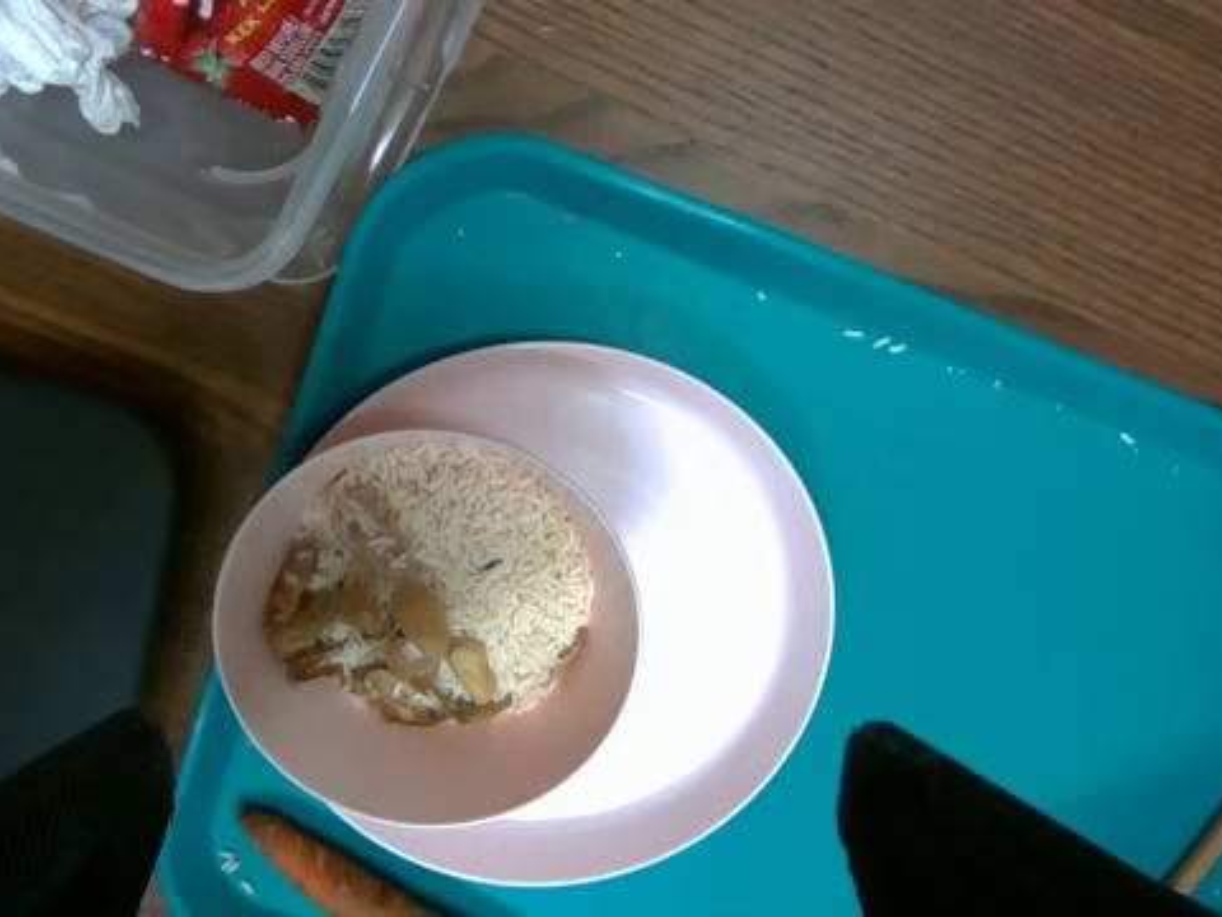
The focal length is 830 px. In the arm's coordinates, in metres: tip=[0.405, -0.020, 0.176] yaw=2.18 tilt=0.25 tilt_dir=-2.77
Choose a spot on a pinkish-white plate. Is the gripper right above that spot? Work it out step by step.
Pinkish-white plate: pixel (668, 457)
Where the gripper would land: (473, 459)
Offset right in the image: about 0.063 m
Offset up in the image: about -0.001 m
Image right, in the arm's axes = (cos(yaw), sin(yaw)) = (cos(2.18), sin(2.18)) = (-0.572, 0.820)
Image up, in the arm's axes = (-sin(yaw), cos(yaw)) = (-0.820, -0.572)
Move = offset right * image right + offset up * image up = 0.063 * (-0.572, 0.820) + (-0.001) * (-0.820, -0.572) = (-0.035, 0.052) m
Target = tip + move = (0.405, -0.020) + (-0.035, 0.052) = (0.370, 0.032) m
Length of the move = sqrt((-0.035)^2 + 0.052^2) = 0.063 m
Lined up (within 0.02 m)? 0.063 >= 0.02, so no
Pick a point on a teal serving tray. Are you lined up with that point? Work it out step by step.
Teal serving tray: pixel (1075, 520)
Where the gripper would land: (473, 459)
Offset right in the image: about 0.211 m
Offset up in the image: about -0.025 m
Image right, in the arm's axes = (cos(yaw), sin(yaw)) = (cos(2.18), sin(2.18)) = (-0.572, 0.820)
Image up, in the arm's axes = (-sin(yaw), cos(yaw)) = (-0.820, -0.572)
Move = offset right * image right + offset up * image up = 0.211 * (-0.572, 0.820) + (-0.025) * (-0.820, -0.572) = (-0.100, 0.187) m
Target = tip + move = (0.405, -0.020) + (-0.100, 0.187) = (0.305, 0.167) m
Length of the move = sqrt((-0.100)^2 + 0.187^2) = 0.212 m
Lined up (within 0.02 m)? 0.212 >= 0.02, so no
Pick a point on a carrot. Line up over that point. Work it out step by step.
Carrot: pixel (329, 877)
Where the gripper would land: (473, 459)
Offset right in the image: about -0.050 m
Offset up in the image: about -0.152 m
Image right, in the arm's axes = (cos(yaw), sin(yaw)) = (cos(2.18), sin(2.18)) = (-0.572, 0.820)
Image up, in the arm's axes = (-sin(yaw), cos(yaw)) = (-0.820, -0.572)
Move = offset right * image right + offset up * image up = -0.050 * (-0.572, 0.820) + (-0.152) * (-0.820, -0.572) = (0.153, 0.046) m
Target = tip + move = (0.405, -0.020) + (0.153, 0.046) = (0.558, 0.026) m
Length of the move = sqrt(0.153^2 + 0.046^2) = 0.160 m
Already lined up (within 0.02 m)? 0.160 >= 0.02, so no
